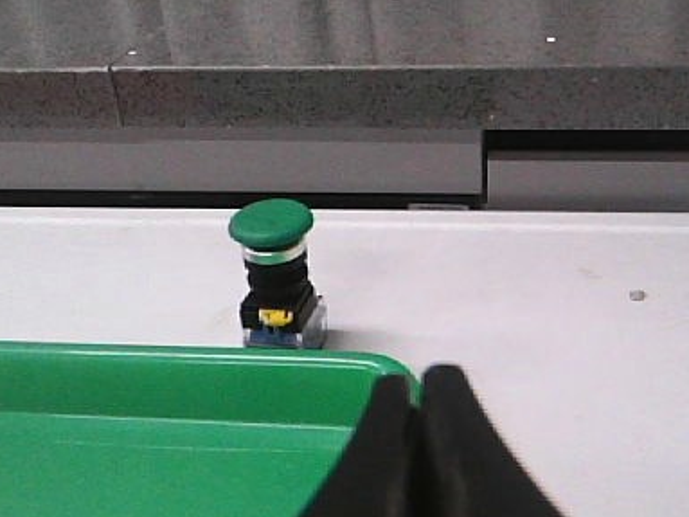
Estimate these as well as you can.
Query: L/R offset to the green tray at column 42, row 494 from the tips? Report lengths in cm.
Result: 15.1 centimeters left.
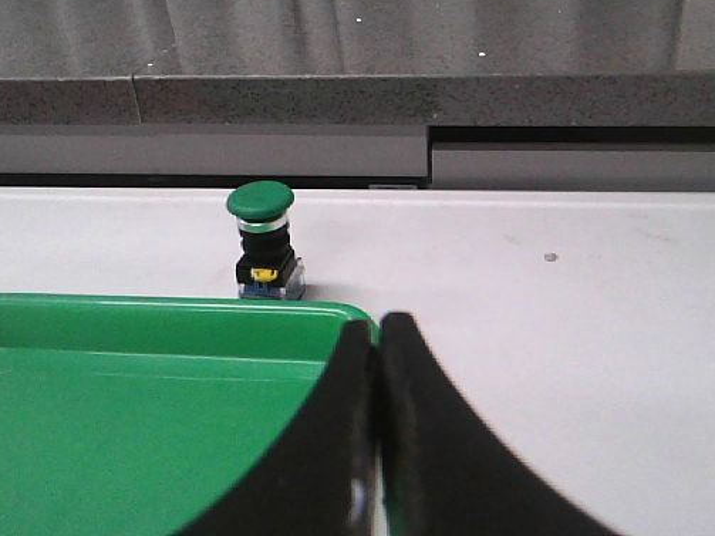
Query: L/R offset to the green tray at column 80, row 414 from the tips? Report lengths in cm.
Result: 15.1 centimeters left.
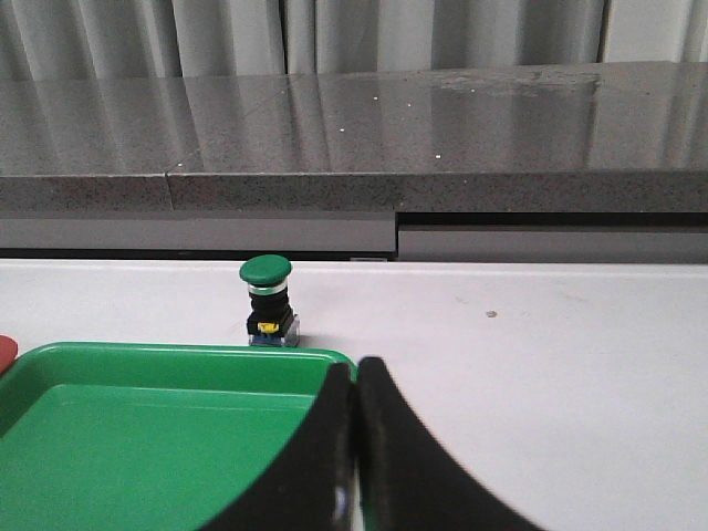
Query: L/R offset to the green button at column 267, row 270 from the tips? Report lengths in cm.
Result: 6.6 centimeters left.
